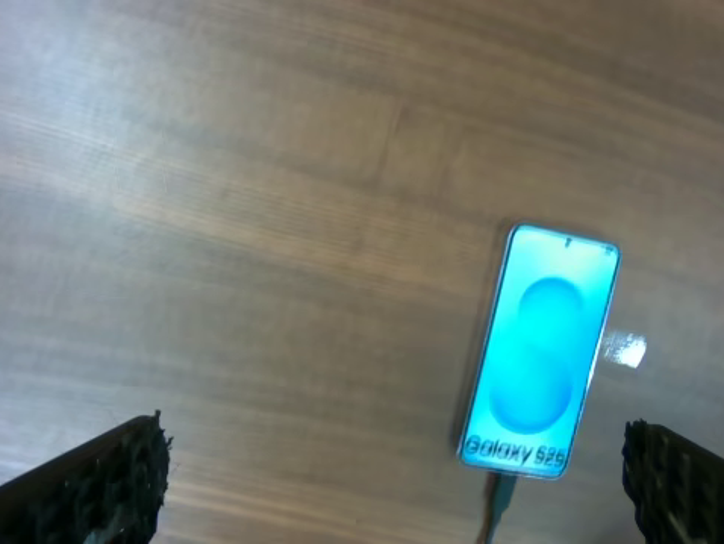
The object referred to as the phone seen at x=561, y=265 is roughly 0.146 metres long.
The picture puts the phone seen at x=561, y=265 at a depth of 0.286 metres.
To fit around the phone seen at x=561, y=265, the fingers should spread 0.069 metres.
